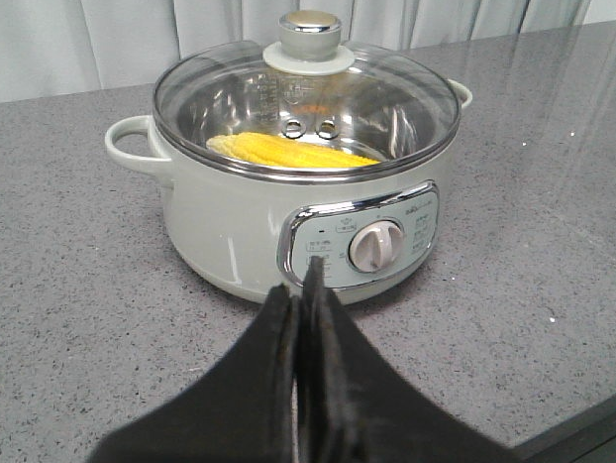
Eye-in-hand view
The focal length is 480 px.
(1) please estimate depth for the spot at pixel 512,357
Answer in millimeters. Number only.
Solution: 362
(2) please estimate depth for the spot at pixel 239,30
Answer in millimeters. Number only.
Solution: 723
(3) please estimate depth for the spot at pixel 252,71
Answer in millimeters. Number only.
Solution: 448
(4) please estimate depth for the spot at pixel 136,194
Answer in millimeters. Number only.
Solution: 501
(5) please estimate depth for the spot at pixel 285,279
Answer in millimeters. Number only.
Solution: 336
